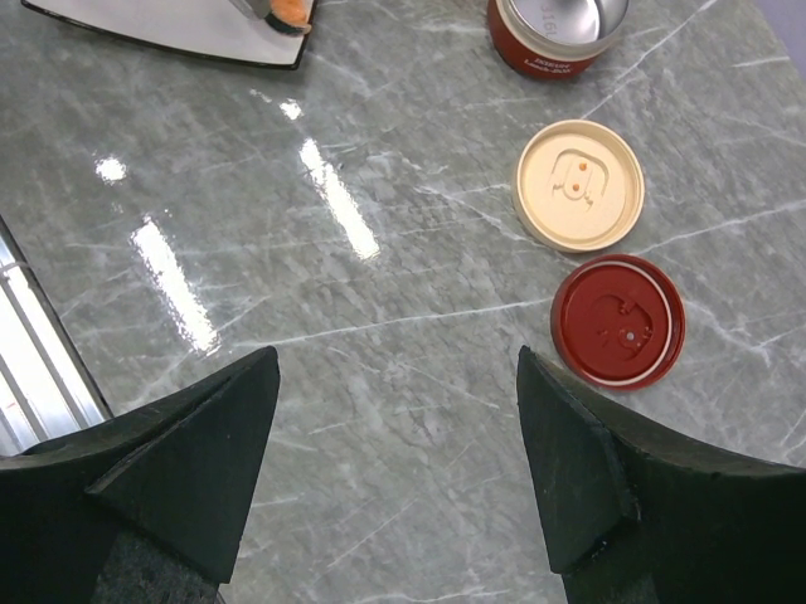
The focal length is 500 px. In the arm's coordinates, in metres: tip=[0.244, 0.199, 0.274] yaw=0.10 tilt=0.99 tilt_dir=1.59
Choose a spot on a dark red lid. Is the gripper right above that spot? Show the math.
Dark red lid: at (617, 308)
Spot straight below the gripper: (372, 357)
Gap right in the image ≈ 0.216 m
Gap up in the image ≈ 0.043 m
Image right, in the arm's axes = (cos(yaw), sin(yaw)) = (cos(0.10), sin(0.10)) = (0.995, 0.100)
Image up, in the arm's axes = (-sin(yaw), cos(yaw)) = (-0.100, 0.995)
Move = gap right · image right + gap up · image up = 0.216 · (0.995, 0.100) + 0.043 · (-0.100, 0.995) = (0.211, 0.064) m
Goal = tip + move = (0.244, 0.199) + (0.211, 0.064) = (0.455, 0.263) m
Length of the move = √(0.211² + 0.064²) = 0.220 m
Lined up (within 0.02 m)? 0.220 ≥ 0.02, so no
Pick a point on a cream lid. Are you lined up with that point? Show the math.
Cream lid: at (577, 191)
Spot straight below the gripper: (372, 357)
Gap right in the image ≈ 0.182 m
Gap up in the image ≈ 0.148 m
Image right, in the arm's axes = (cos(yaw), sin(yaw)) = (cos(0.10), sin(0.10)) = (0.995, 0.100)
Image up, in the arm's axes = (-sin(yaw), cos(yaw)) = (-0.100, 0.995)
Move = gap right · image right + gap up · image up = 0.182 · (0.995, 0.100) + 0.148 · (-0.100, 0.995) = (0.166, 0.165) m
Goal = tip + move = (0.244, 0.199) + (0.166, 0.165) = (0.410, 0.364) m
Length of the move = √(0.166² + 0.165²) = 0.234 m
Lined up (within 0.02 m)? 0.234 ≥ 0.02, so no
